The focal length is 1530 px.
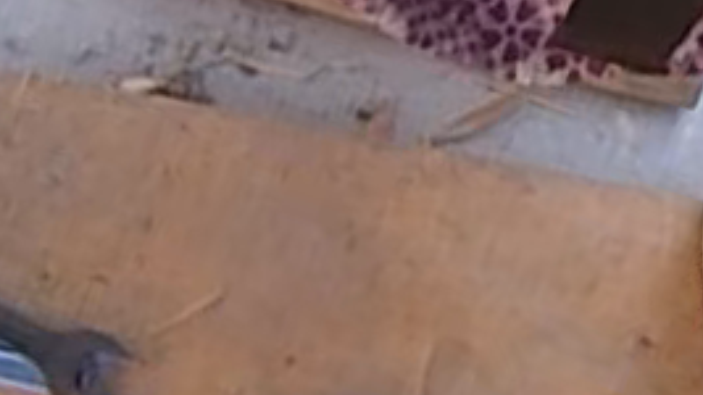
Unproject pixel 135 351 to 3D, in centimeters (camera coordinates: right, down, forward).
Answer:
(-9.7, 6.9, 68.5)

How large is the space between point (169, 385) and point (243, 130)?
13.4cm

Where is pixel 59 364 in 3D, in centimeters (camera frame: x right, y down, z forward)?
(-13.0, 7.5, 67.7)

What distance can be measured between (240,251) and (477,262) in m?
0.111

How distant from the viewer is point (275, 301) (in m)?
0.707

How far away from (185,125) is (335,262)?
99 millimetres

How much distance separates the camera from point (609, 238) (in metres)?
0.734

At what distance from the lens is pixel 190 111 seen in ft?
2.426

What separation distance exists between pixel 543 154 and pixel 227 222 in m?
0.166

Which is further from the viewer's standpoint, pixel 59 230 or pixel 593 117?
pixel 593 117

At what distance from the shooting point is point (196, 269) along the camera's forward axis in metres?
0.707

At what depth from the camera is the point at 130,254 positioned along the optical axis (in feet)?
2.315

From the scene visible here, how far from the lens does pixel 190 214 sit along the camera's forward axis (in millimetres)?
717

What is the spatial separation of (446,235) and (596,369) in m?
0.092

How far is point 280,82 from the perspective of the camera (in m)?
0.766

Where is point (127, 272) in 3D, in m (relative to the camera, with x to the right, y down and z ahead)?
(-0.103, 0.035, 0.702)

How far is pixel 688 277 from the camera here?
2.395 feet

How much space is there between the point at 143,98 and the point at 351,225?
4.70 inches

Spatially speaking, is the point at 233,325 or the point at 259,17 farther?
the point at 259,17

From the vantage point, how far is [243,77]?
2.509 feet
